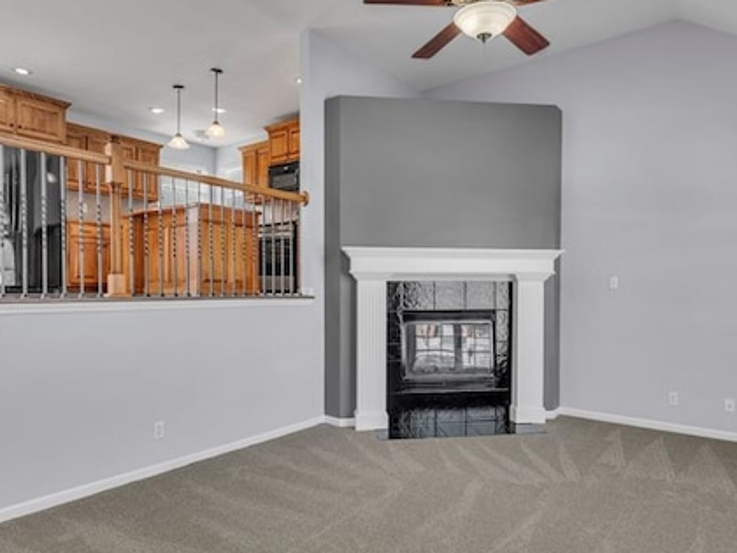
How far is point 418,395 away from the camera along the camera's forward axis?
15.7 ft

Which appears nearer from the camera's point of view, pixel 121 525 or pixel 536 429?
pixel 121 525

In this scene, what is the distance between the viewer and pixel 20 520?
258 cm

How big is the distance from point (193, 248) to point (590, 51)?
3.87 m

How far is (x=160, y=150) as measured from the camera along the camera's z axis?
753cm

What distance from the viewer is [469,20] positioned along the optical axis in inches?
100

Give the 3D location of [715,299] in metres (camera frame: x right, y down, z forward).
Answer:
(2.72, 0.18, 3.94)

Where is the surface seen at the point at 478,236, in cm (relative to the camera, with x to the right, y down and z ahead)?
(94, -34, 435)

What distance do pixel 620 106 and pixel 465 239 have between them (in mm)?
1779

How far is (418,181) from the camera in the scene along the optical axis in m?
4.32

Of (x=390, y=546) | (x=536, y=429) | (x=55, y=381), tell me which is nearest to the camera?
(x=390, y=546)

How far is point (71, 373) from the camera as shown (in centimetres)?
282

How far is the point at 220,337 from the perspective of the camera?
3592 mm

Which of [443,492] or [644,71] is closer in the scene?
[443,492]

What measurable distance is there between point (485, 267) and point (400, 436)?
1552 mm

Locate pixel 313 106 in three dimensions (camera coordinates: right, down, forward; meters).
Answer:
(-0.46, -1.43, 4.37)

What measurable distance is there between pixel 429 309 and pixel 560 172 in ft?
5.56

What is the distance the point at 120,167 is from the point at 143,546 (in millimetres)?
2059

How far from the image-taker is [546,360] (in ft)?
14.8

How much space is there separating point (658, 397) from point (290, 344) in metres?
3.07

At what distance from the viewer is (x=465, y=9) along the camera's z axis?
2.54m

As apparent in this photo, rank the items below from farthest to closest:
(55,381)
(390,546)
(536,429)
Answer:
1. (536,429)
2. (55,381)
3. (390,546)
